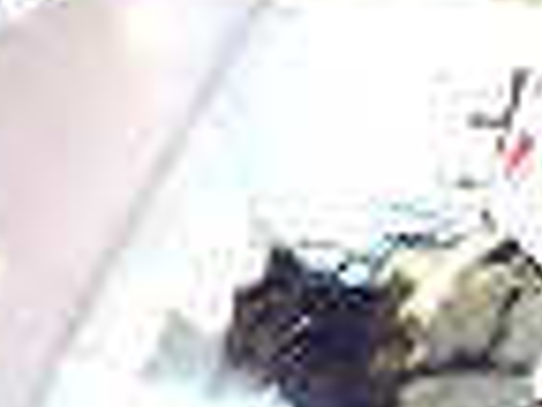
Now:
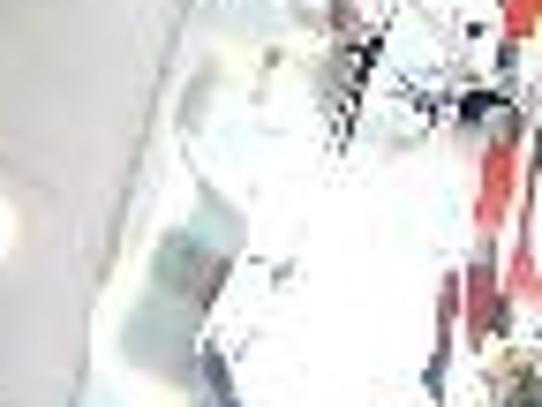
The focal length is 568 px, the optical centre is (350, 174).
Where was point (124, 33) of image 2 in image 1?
[138, 117]
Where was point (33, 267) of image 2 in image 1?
[0, 327]
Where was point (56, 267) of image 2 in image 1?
[21, 332]
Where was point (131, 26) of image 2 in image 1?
[147, 111]
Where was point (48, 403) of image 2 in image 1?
out of view
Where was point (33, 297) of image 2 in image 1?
out of view
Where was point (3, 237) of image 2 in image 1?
out of view
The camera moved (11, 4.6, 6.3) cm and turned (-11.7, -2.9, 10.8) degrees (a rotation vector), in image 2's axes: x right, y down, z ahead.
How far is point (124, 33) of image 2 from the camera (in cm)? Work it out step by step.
Match in image 1: (138, 117)
Lens distortion: too large to triangulate
Estimated depth ≈ 290.4 cm
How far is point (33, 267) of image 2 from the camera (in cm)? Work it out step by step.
Match in image 1: (0, 327)
Lens distortion: too large to triangulate
Estimated depth ≈ 236.9 cm
